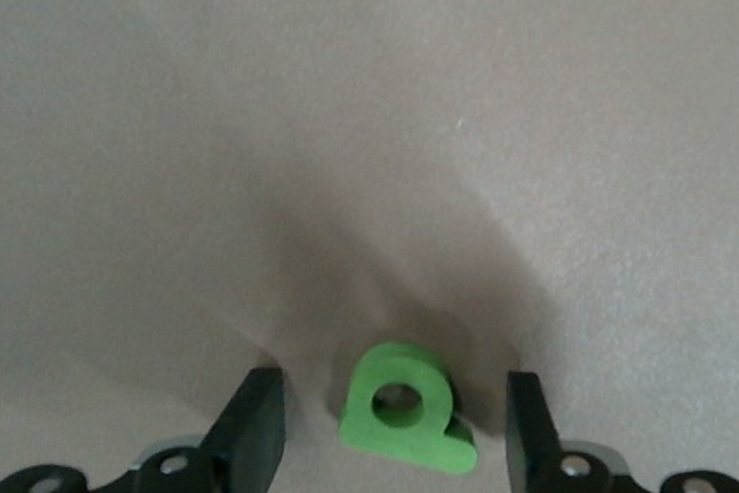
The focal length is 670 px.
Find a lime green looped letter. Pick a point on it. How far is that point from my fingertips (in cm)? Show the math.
Where the fingertips would meet: at (392, 429), depth ≈ 16.4 cm
Lime green looped letter: at (422, 435), depth ≈ 14.8 cm
Ahead = object depth - fingertip depth = 14.8 - 16.4 = -1.6 cm
Right of the fingertips ≈ 0.8 cm
Down from the fingertips ≈ -0.5 cm
Total distance = √(ahead² + right² + down²) = √((-1.6)² + 0.8² + (-0.5)²) = 1.9 cm
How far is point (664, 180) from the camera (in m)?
0.15
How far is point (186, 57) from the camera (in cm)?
14.2
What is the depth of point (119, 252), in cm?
14.6
